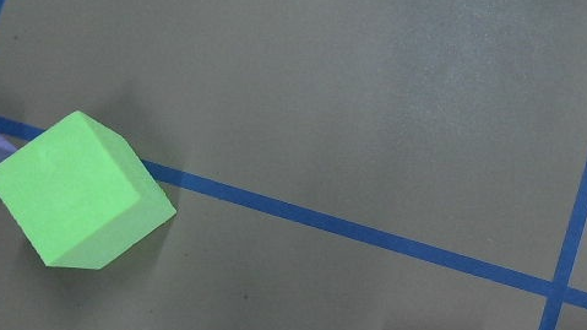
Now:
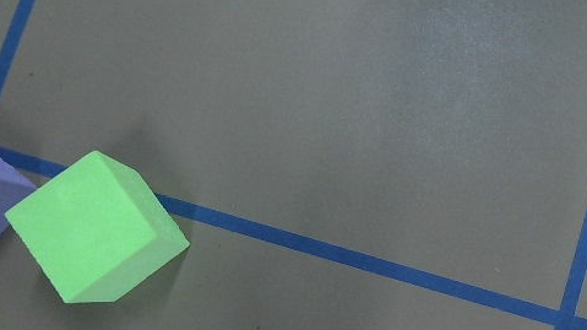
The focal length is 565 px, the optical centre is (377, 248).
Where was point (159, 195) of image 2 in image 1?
[146, 161]
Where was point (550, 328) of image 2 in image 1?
[543, 299]
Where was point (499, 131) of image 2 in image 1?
[493, 99]
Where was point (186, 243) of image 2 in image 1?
[173, 210]
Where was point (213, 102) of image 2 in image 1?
[201, 67]
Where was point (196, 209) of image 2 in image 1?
[185, 176]
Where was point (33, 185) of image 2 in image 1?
[15, 148]
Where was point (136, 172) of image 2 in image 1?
[120, 135]
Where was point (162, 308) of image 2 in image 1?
[148, 276]
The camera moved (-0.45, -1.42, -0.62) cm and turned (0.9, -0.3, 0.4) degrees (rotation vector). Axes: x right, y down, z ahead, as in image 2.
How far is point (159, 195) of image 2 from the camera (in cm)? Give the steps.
Same point in image 1: (146, 161)
Lens distortion: small
Corrected for the turn = (146, 161) rotated by (-0.9, 0.3, -0.4) degrees = (149, 172)
Parallax in y = 172 − 195 = -23 px
Pixels from centre = 172 − 248 = -76 px
Depth = (focal length × move down − pixels from centre × move ahead) / parallax = (565 × (-1.42) − (-76) × (-0.62)) / (-23) = (-802.3 − 47.12) / (-23) = -849.42 / (-23) = 36.9 cm
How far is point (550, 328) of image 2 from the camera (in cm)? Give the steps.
Same point in image 1: (543, 299)
Lens distortion: small
Corrected for the turn = (543, 299) rotated by (-0.9, 0.3, -0.4) degrees = (547, 307)
Parallax in y = 307 − 328 = -21 px
Pixels from centre = 307 − 248 = 59 px
Depth = (focal length × move down − pixels from centre × move ahead) / parallax = (565 × (-1.42) − 59 × (-0.62)) / (-21) = (-802.3 − (-36.58)) / (-21) = -765.72 / (-21) = 36.5 cm
